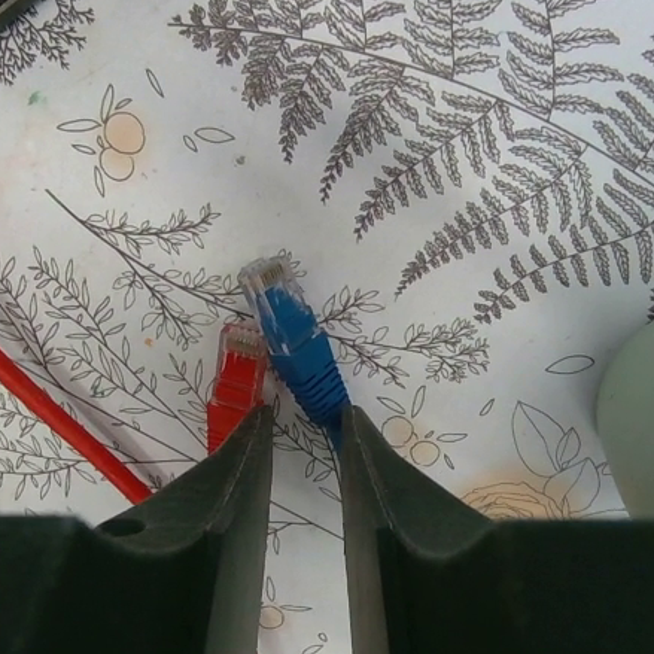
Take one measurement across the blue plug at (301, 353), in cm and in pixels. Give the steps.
Physical span ≈ 1.5 cm
Endpoints: (271, 365), (330, 343)
Span in the image = sqrt((330 - 271)^2 + (365 - 343)^2) = 63 px
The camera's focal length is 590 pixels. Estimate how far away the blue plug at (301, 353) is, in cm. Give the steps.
Distance from the camera = focal length * physical span / span in the image = 590 * 1.5 / 63 = 14.0 cm
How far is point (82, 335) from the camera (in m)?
0.159
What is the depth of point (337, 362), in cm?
15.8
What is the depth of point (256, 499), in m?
0.108
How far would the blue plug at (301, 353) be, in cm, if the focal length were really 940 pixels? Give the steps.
Distance from the camera = focal length * physical span / span in the image = 940 * 1.5 / 63 = 22.4 cm
